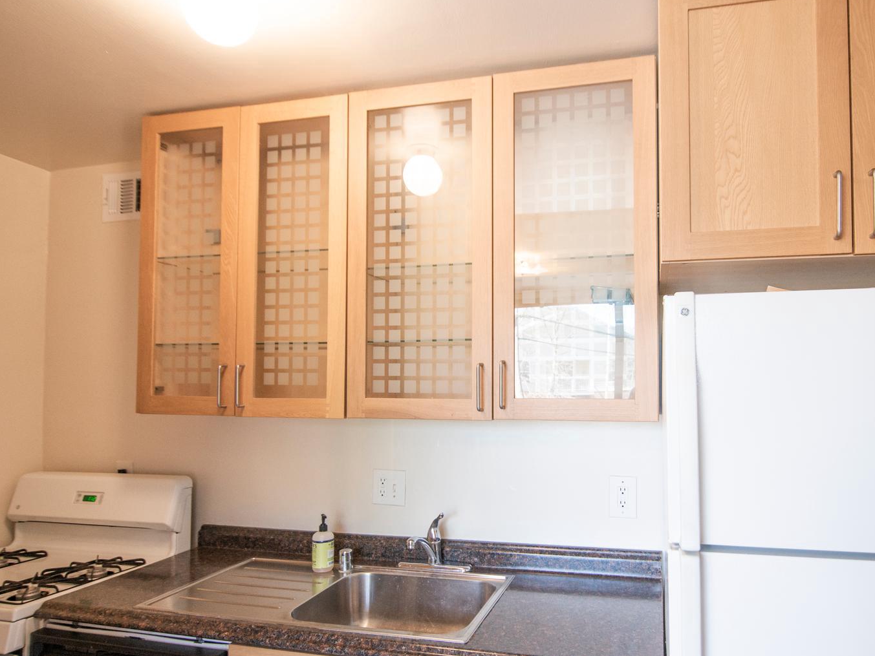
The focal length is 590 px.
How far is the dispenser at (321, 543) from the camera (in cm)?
193.4
